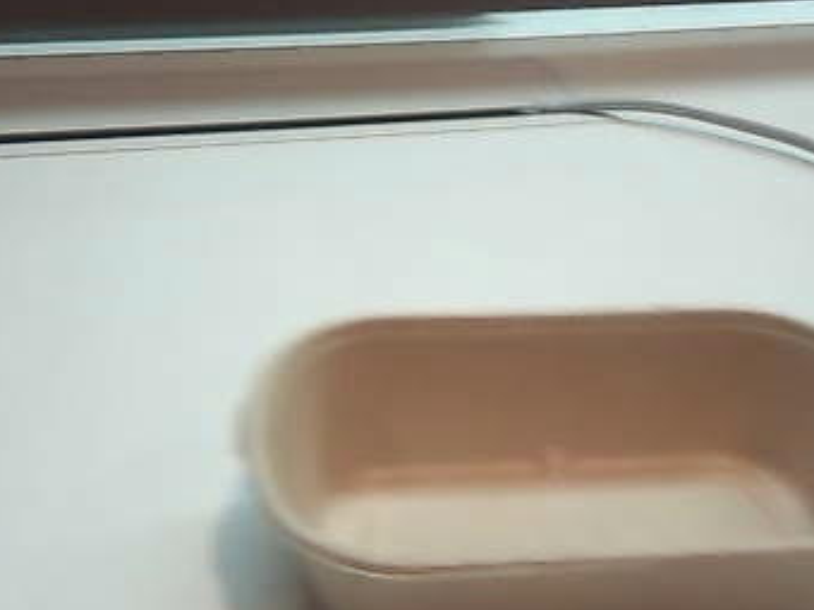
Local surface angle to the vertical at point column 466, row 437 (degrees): 15°
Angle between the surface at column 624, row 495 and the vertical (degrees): 87°
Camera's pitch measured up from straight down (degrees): 59°
